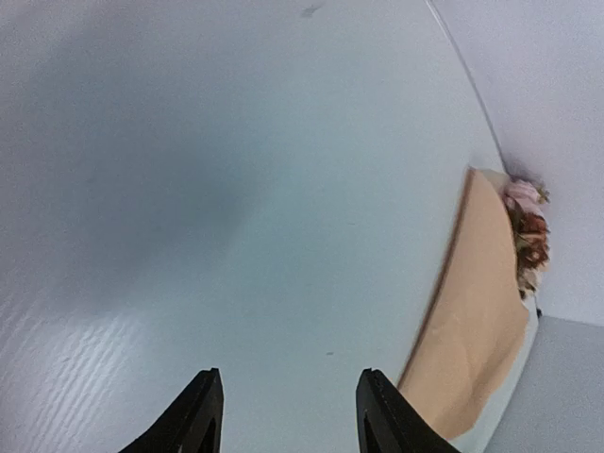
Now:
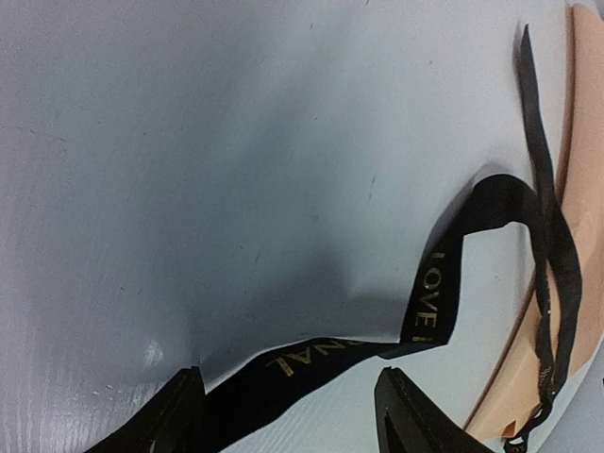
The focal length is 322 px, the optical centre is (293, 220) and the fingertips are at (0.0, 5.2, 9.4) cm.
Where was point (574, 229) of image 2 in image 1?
[440, 327]
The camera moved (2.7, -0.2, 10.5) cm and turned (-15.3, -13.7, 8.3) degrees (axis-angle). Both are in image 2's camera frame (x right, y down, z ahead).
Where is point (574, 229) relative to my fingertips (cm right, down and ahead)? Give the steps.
In image 1: (440, 327)
Lens distortion: too large to triangulate
Depth ≈ 16.3 cm
Right of the camera ≈ 19.3 cm
Down from the camera ≈ 0.6 cm
Offset = (right, down, depth) − fingertips = (19.3, 0.6, 16.3) − (0.0, 5.2, 9.4) = (19.3, -4.6, 6.9) cm
Would closing now pinch that exact spot? no
